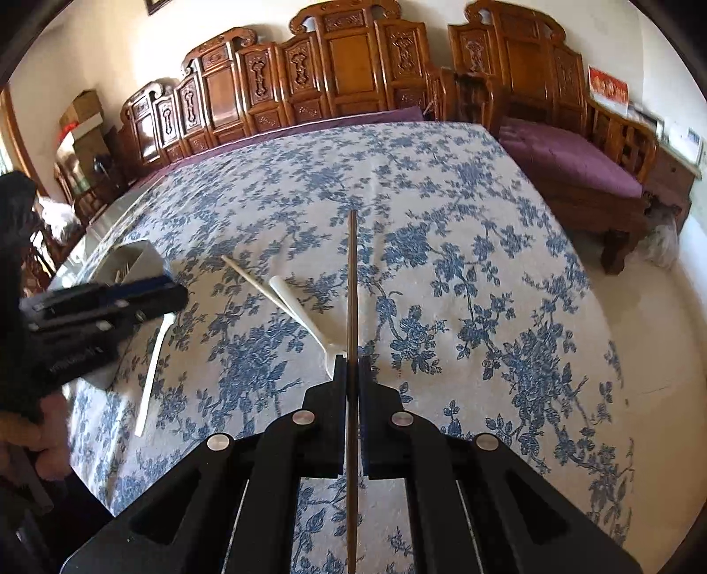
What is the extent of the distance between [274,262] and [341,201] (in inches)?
4.97

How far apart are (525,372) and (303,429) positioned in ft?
0.560

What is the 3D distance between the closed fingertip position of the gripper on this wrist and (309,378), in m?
0.077

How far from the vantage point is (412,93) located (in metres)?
0.926

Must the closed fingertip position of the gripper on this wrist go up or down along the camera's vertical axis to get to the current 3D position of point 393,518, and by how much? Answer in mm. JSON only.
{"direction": "down", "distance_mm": 98}

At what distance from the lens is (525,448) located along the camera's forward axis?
0.434ft

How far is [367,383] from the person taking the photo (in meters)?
0.098

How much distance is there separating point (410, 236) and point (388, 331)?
117 millimetres

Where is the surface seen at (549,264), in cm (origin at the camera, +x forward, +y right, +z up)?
(22.2, 20.0, 3.4)

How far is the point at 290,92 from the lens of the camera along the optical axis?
100.0cm

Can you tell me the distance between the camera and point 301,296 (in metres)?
0.247

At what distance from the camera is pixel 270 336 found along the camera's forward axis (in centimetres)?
22.5

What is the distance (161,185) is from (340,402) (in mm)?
884

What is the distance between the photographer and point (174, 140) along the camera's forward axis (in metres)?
1.206

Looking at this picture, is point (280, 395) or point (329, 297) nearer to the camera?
point (280, 395)

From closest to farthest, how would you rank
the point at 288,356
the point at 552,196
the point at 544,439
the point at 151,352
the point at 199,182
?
the point at 544,439, the point at 288,356, the point at 151,352, the point at 199,182, the point at 552,196

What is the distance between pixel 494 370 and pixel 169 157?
76.23 inches

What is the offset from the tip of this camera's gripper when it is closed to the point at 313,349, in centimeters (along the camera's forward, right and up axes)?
(8.1, -3.1, -0.4)

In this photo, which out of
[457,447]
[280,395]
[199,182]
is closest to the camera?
[457,447]

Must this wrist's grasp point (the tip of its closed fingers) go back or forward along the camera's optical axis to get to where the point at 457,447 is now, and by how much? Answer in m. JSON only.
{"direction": "back", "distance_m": 0.060}

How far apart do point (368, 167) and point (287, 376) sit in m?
0.342

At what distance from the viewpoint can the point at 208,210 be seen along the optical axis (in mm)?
399

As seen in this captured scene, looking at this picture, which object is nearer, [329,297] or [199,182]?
[329,297]

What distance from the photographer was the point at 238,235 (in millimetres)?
335

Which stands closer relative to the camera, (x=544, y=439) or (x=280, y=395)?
(x=544, y=439)

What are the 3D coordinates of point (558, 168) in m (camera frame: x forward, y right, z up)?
(0.540, 0.590, 0.371)

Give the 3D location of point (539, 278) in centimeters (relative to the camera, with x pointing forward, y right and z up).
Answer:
(21.4, 17.8, 1.9)
